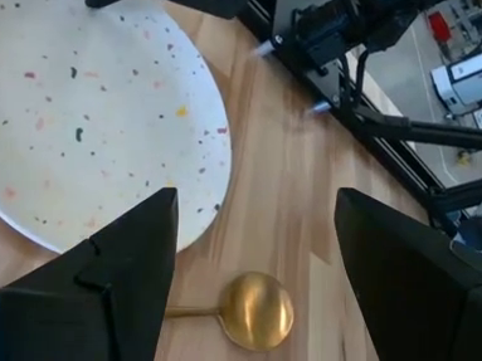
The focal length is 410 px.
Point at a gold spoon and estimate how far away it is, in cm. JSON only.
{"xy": [254, 310], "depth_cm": 27.1}
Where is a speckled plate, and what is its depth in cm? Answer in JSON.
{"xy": [78, 111], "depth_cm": 25.0}
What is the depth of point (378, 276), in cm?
8.4
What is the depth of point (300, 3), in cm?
51.2
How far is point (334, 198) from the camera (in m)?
0.453
